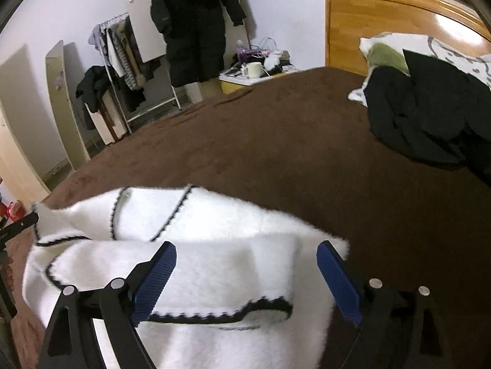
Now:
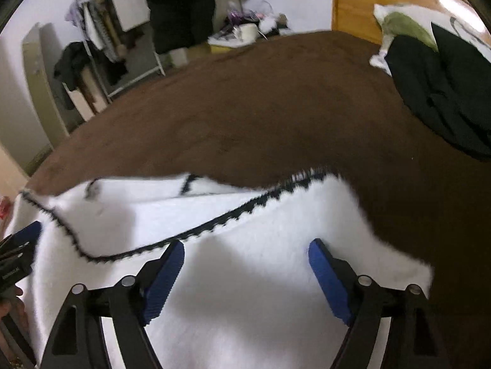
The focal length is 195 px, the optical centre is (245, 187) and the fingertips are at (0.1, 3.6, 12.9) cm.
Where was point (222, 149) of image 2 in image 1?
[216, 172]
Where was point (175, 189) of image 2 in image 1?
[178, 196]
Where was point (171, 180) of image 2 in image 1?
[179, 190]
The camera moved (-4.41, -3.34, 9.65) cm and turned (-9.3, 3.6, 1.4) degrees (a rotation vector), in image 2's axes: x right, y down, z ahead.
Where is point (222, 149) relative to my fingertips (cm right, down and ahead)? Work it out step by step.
Match in image 1: (216, 172)
Lens distortion: small
Corrected for the turn = (216, 172) rotated by (9.3, -3.6, -1.4) degrees = (202, 140)
Disparity in x = 202 - 222 = -20 px
Pixels from centre = 202 - 245 = -43 px
Depth = (focal length · move right - pixels from centre · move ahead) / disparity = (195 · (-4.41) - (-43) · 9.65) / (-20) = (-859.95 - (-414.95)) / (-20) = -445 / (-20) = 22.2 cm
Right of the camera = (x - centre x) · depth / focal length = (222 - 245) · 22.2 / 195 = -2.6 cm
Down from the camera = (y - centre y) · depth / focal length = (149 - 187) · 22.2 / 195 = -4.3 cm
Offset = (right, down, depth) - fingertips = (-2.6, -4.3, 22.2) - (0.1, 3.6, 12.9) = (-2.7, -7.9, 9.3) cm
Is that point where the fingertips would close? no
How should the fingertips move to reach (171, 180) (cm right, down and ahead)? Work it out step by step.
Match in image 1: (179, 190)
Lens distortion: small
Corrected for the turn = (179, 190) rotated by (9.3, -3.6, -1.4) degrees = (164, 160)
Disparity in y = 160 - 180 = -20 px
Pixels from centre = 160 - 187 = -27 px
Depth = (focal length · move down - pixels from centre · move ahead) / disparity = (195 · (-3.34) - (-27) · 9.65) / (-20) = (-651.3 - (-260.55)) / (-20) = -390.75 / (-20) = 19.5 cm
Right of the camera ≈ -7.8 cm
Down from the camera ≈ -0.8 cm
Offset = (right, down, depth) - fingertips = (-7.8, -0.8, 19.5) - (0.1, 3.6, 12.9) = (-7.9, -4.4, 6.6) cm
Is that point where the fingertips would close? no
